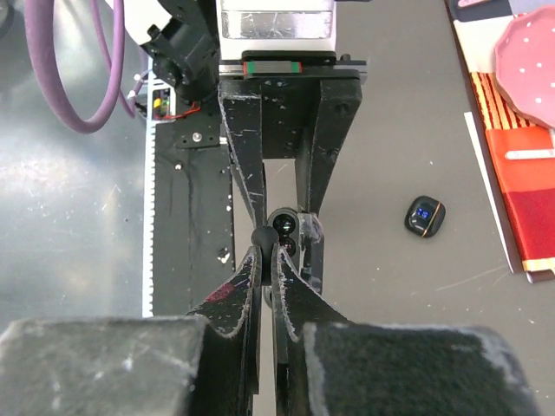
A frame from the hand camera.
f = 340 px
### What distance separates the point at (410, 182) from the camera (centimetres)? No need to be exact.
47cm

### What's the depth to the closed black case @ (425, 216) (centimetres)? No need to be exact.
44cm

### Estimate how far from the lens the point at (238, 58) is. I need it in centimetres. No need to be exact.
17cm

### At what distance from the camera does the point at (19, 39) appear (centimetres)? No need to be exact.
57cm

### The point at (443, 153) — depth (centimetres)? No need to be exact.
48cm

### Judge whether the point at (143, 212) lies more than 20cm away from the camera.
yes

### distance camera the point at (419, 178)
I need it in centimetres. No need to be exact.
47cm

### Give the 3D distance separating the point at (19, 39) and the closed black case @ (425, 216). I need it in centimetres. No need to be exact.
71cm

